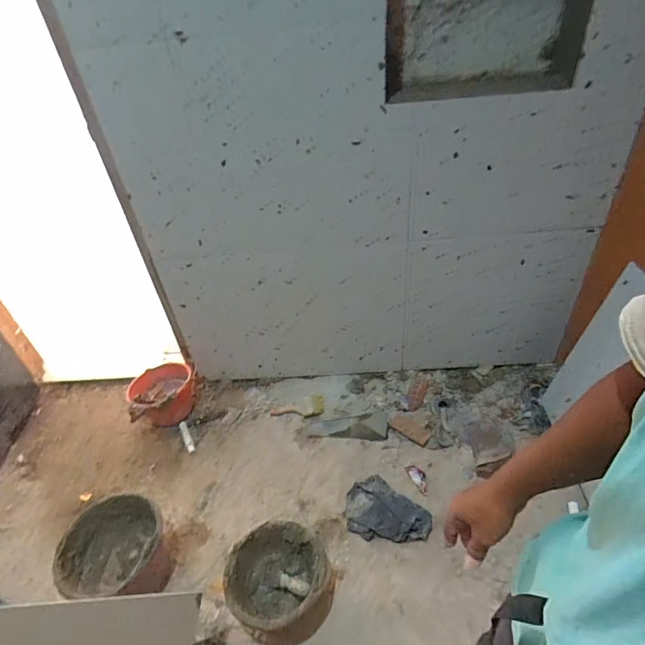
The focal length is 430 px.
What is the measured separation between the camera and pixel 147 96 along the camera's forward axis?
1.230 m

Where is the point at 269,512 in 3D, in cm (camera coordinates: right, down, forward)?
(-17.3, 62.1, 141.1)

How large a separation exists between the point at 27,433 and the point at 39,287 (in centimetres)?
60.5

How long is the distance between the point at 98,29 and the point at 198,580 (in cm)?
157.7

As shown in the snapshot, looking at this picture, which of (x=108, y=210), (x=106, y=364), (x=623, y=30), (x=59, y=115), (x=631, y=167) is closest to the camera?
(x=623, y=30)

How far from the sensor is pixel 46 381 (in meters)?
1.998

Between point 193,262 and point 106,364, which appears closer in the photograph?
point 193,262

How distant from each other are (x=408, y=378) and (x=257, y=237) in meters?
0.814

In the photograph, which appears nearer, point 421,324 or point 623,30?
point 623,30

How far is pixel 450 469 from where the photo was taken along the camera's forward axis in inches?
57.45

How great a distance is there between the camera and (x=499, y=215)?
4.207 feet

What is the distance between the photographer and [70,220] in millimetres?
1674

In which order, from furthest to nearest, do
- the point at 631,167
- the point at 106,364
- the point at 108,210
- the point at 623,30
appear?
the point at 106,364 > the point at 108,210 > the point at 631,167 > the point at 623,30

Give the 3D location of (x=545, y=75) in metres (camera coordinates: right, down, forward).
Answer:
(0.602, -0.664, 1.166)

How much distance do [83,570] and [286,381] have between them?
0.911m

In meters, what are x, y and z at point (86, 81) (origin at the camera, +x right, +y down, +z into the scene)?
(-0.653, -0.667, 1.197)

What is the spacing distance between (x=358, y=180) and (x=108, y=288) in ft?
4.037

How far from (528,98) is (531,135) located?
0.281 ft

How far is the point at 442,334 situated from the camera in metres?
1.623

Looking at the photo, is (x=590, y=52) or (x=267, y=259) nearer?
(x=590, y=52)

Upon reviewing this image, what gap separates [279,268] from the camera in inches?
58.76

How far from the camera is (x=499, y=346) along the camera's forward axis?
163.8 cm

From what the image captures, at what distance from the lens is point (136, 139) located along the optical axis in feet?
4.087
